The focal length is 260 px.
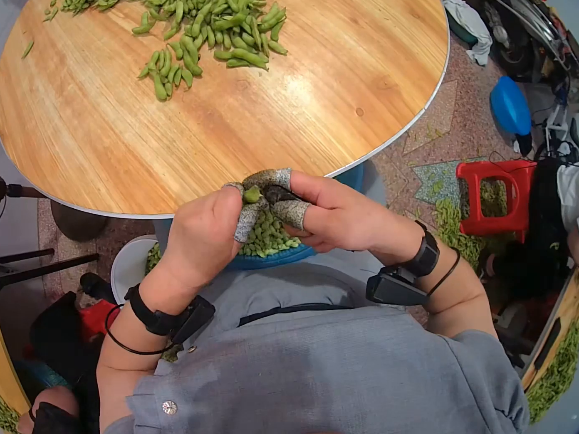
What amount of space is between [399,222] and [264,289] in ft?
0.62

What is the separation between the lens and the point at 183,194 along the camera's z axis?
29.9 centimetres

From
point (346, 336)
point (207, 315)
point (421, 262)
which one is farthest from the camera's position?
point (207, 315)

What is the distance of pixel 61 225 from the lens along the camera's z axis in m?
0.94

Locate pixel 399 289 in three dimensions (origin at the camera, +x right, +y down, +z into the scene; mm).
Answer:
(120, 78, 249)

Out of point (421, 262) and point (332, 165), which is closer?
point (421, 262)

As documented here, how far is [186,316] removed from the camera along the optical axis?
0.28m

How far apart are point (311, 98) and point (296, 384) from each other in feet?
1.08

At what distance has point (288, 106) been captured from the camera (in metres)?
0.31

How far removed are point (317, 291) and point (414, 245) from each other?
145mm

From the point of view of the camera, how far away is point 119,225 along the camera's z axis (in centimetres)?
98.9

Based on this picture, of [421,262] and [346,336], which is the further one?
[421,262]

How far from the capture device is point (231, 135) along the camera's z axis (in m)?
0.30

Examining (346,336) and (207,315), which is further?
(207,315)

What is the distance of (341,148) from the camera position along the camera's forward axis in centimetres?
32.3

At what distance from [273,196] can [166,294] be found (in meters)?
0.15

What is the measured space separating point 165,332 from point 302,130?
0.987 feet

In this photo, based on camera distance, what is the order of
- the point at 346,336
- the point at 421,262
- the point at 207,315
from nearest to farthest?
the point at 346,336 → the point at 421,262 → the point at 207,315

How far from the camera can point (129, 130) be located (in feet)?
0.93

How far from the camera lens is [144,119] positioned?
287 mm

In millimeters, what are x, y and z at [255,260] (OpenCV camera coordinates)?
(-63, 82, 469)

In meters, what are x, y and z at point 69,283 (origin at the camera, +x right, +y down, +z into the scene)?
(-1.167, 0.382, 0.959)

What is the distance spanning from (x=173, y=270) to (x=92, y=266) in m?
1.15
